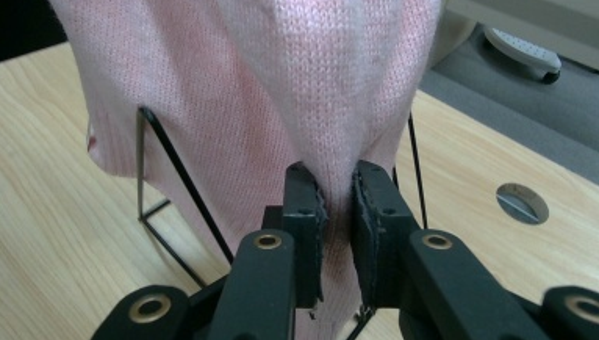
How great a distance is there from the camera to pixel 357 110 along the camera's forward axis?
0.296ft

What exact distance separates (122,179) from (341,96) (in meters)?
0.291

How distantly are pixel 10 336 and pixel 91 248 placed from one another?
70mm

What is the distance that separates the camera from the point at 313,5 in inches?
3.00

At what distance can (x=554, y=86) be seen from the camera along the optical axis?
1.508m

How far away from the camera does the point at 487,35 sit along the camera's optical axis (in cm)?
161.6

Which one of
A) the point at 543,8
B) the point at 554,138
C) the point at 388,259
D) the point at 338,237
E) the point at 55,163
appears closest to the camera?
the point at 388,259

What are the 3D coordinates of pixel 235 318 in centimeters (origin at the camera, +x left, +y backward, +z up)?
(0.9, -4.9, -2.1)

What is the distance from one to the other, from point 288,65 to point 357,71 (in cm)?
1.7

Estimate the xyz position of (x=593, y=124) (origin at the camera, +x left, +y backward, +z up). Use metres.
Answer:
(-1.196, -1.353, 0.185)

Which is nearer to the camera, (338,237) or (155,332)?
(155,332)

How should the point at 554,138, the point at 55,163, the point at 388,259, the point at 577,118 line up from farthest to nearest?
the point at 577,118, the point at 554,138, the point at 55,163, the point at 388,259

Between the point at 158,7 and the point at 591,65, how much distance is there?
4.479ft

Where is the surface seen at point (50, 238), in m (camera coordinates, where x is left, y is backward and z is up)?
(0.200, -0.275, -0.055)

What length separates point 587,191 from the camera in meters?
0.343

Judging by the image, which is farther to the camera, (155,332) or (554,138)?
(554,138)

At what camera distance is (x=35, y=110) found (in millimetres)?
368

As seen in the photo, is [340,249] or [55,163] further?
[55,163]

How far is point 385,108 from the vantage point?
0.327 feet

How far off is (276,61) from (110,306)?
0.792 ft

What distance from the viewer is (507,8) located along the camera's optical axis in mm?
1115

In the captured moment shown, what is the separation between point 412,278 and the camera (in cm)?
6.9

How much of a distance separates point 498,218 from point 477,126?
132 mm
